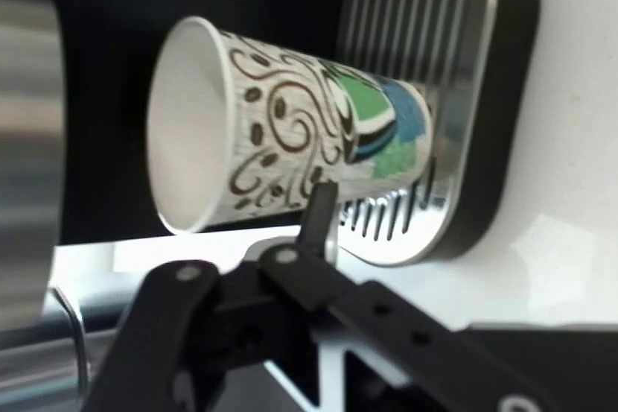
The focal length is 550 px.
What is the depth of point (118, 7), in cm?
25.4
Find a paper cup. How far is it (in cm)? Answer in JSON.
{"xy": [303, 125], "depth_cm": 21.2}
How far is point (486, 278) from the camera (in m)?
0.29
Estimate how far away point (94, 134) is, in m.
0.26
